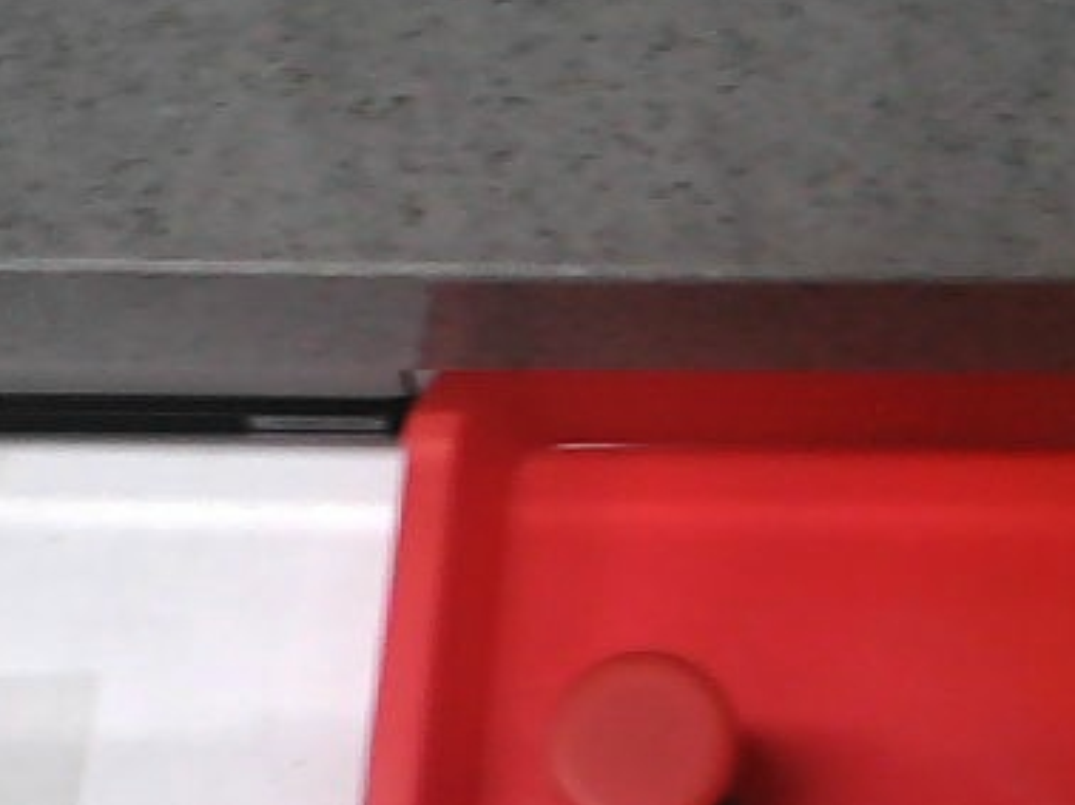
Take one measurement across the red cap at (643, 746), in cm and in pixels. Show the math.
Actual size ≈ 3.5 cm
Opposite edges: (553, 746), (735, 746)
Size in the image = 735 - 553 = 182 px
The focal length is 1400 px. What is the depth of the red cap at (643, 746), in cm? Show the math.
Depth = focal length * actual size / size in the image = 1400 * 3.5 / 182 = 26.9 cm
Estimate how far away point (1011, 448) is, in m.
0.366
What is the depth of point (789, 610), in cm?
35.8
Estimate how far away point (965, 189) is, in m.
0.293
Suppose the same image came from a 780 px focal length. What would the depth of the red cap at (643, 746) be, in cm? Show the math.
Depth = focal length * actual size / size in the image = 780 * 3.5 / 182 = 15.0 cm
